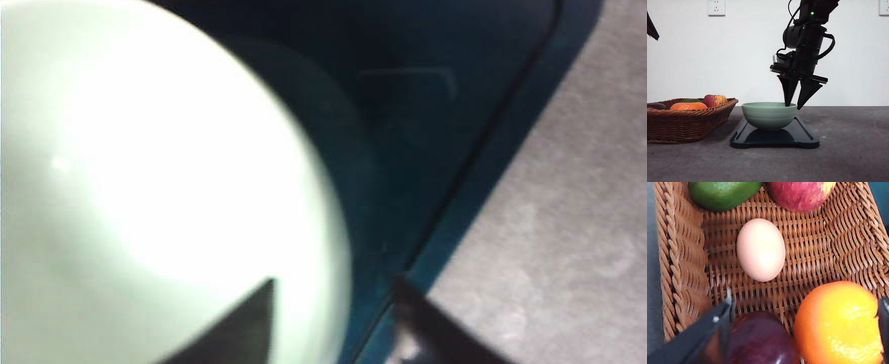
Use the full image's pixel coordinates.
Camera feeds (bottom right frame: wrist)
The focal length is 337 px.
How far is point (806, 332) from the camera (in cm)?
26.4
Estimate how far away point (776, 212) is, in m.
0.363
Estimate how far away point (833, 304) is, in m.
0.267
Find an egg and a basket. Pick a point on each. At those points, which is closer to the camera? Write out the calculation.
Egg: pixel (761, 250), depth ≈ 29.5 cm
Basket: pixel (678, 235), depth ≈ 26.7 cm
Comparison: 26.7 < 29.5
Closer to the camera: basket
